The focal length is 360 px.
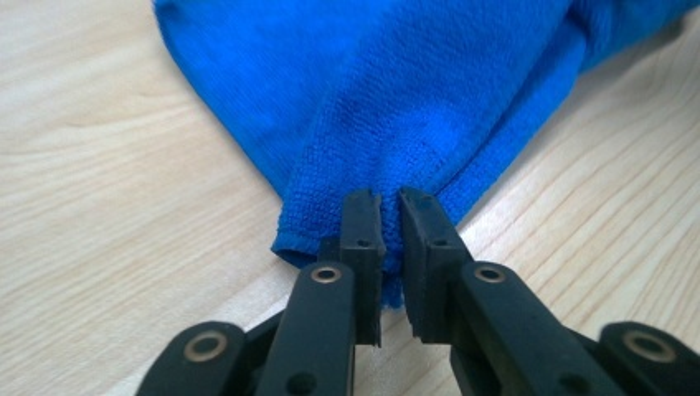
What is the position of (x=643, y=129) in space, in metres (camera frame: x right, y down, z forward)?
(0.127, -0.030, 0.154)

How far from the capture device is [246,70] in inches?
6.33

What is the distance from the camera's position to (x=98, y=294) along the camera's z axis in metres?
0.113

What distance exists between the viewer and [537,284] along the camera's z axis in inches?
4.66

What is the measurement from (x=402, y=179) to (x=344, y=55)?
90 millimetres

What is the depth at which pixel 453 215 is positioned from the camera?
0.352 ft

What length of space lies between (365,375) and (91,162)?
0.128 meters

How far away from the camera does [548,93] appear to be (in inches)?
5.15

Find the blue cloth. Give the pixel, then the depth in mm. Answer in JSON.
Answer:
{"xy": [413, 99], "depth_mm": 111}

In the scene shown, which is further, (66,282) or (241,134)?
(241,134)

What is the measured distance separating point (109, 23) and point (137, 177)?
0.101m

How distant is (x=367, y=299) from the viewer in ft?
0.248

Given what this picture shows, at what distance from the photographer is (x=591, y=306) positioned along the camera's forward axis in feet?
0.379

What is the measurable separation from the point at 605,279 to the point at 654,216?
0.037m

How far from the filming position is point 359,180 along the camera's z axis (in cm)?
10.3

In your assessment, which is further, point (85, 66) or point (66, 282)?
point (85, 66)

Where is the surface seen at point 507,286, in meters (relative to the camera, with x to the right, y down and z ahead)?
(0.028, 0.016, 0.063)

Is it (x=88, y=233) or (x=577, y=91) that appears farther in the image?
(x=577, y=91)
